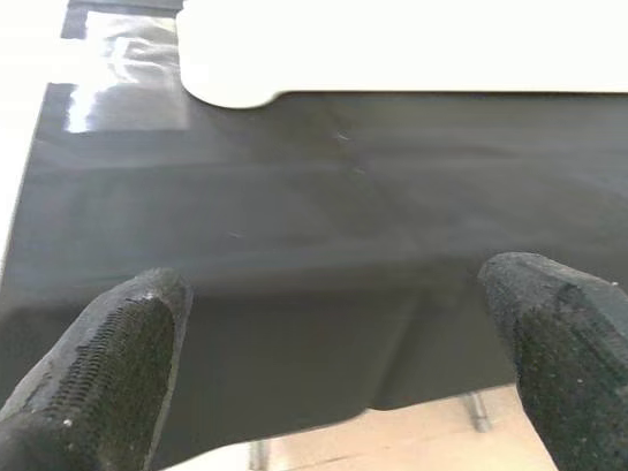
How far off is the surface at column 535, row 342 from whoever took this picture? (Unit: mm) 80 millimeters
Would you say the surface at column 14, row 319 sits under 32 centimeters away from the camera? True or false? True
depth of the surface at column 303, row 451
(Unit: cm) 79.5 centimeters
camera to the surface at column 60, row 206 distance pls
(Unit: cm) 24.6 centimeters
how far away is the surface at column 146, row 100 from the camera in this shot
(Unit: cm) 33.2 centimeters
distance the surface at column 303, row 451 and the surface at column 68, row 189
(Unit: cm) 67.5 centimeters
